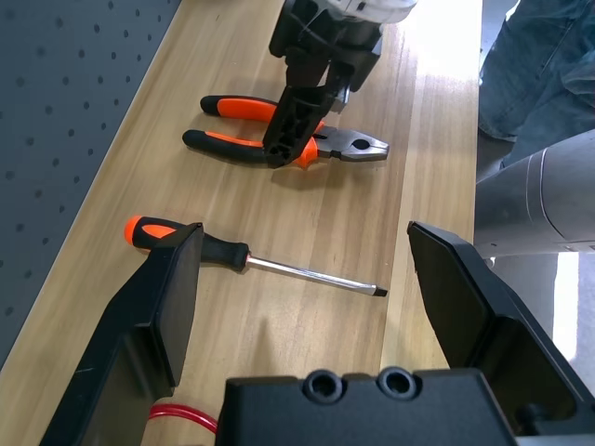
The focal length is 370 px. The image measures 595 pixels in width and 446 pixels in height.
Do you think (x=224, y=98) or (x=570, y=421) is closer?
(x=570, y=421)

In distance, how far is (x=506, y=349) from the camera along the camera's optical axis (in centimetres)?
8.2

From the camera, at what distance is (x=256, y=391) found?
0.061 metres

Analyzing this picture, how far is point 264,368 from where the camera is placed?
26.3cm

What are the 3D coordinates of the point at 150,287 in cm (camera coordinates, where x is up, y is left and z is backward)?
(-1.5, 3.6, -9.0)

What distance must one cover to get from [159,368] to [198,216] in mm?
227

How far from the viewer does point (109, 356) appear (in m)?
0.071

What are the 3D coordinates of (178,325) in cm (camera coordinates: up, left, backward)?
(-2.7, 3.2, -9.8)

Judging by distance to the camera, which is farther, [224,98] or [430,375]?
[224,98]

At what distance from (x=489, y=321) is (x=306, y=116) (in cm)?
19.3

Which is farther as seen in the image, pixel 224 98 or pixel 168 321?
pixel 224 98

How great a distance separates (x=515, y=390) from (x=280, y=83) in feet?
1.049

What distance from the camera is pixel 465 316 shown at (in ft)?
0.299

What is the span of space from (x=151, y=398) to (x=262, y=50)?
344 mm

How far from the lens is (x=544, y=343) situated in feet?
0.240

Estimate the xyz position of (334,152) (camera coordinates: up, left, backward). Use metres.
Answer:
(0.058, -0.029, -0.295)

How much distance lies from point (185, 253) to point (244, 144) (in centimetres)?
20.4

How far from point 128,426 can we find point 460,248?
9.2 centimetres

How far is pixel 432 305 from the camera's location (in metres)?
0.112

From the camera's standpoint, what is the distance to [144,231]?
0.263 m

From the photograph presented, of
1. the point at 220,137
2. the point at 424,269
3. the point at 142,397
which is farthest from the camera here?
the point at 220,137

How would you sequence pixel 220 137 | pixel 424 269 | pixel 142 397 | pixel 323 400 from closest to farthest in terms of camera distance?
pixel 323 400
pixel 142 397
pixel 424 269
pixel 220 137

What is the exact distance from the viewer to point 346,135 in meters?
0.300
